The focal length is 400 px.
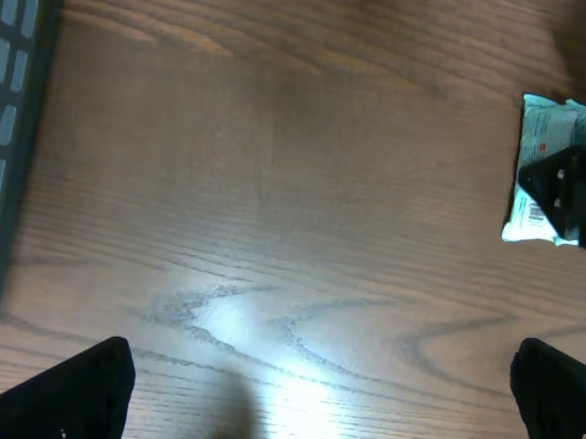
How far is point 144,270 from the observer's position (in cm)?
33.3

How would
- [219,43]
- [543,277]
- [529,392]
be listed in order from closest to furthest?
[529,392], [219,43], [543,277]

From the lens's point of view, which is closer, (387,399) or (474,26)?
(474,26)

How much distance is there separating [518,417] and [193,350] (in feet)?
1.001

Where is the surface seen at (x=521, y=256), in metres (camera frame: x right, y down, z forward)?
(0.207, 0.034, 0.342)

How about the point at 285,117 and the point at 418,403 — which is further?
the point at 418,403

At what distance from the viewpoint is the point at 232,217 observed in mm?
332

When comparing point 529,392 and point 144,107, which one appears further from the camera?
point 144,107

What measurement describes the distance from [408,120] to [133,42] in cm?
22.8

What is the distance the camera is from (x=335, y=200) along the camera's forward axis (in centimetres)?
33.3

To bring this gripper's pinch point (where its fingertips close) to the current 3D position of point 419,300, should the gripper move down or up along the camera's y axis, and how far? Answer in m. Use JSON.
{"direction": "down", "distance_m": 0.038}

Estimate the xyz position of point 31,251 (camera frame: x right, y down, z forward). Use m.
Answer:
(-0.208, 0.026, 0.329)

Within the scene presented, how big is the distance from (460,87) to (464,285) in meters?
0.173

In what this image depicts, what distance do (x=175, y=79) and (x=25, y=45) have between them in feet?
0.316

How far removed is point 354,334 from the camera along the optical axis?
343 millimetres

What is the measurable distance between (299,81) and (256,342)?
0.726ft

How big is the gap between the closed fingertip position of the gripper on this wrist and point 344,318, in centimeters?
25.6

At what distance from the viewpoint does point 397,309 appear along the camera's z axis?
0.343 m

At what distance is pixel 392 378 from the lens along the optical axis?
0.348 m

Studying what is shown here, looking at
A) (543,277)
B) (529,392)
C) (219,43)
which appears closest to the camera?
(529,392)

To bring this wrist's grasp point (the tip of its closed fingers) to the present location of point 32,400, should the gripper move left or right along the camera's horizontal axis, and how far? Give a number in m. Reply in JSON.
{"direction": "left", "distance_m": 0.049}

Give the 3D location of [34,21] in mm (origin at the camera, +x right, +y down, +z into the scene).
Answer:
(-168, -130, 270)

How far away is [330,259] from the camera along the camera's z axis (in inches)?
13.28

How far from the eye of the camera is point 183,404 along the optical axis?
344 millimetres

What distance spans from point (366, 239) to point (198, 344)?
0.168 meters

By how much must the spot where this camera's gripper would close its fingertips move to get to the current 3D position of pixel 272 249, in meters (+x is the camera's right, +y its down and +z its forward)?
(-0.022, -0.009, 0.240)

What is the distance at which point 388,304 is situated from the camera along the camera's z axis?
342mm
